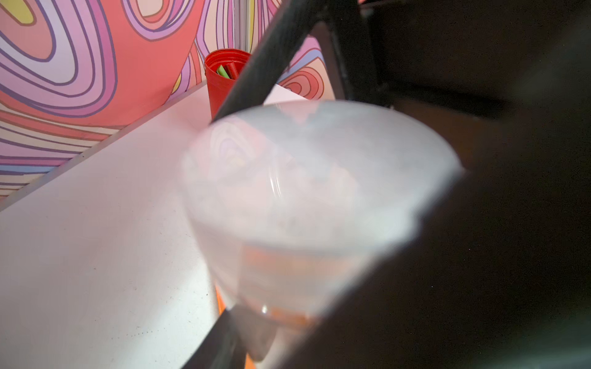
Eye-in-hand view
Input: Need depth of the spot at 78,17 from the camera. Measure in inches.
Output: Around 12.7 inches
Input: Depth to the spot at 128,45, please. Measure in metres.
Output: Around 0.398 metres
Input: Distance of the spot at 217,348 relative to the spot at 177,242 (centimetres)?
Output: Around 31.3 centimetres
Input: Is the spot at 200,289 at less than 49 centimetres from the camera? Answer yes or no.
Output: Yes
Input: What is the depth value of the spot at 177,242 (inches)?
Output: Around 12.8 inches
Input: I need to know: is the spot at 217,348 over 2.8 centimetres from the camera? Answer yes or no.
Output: Yes
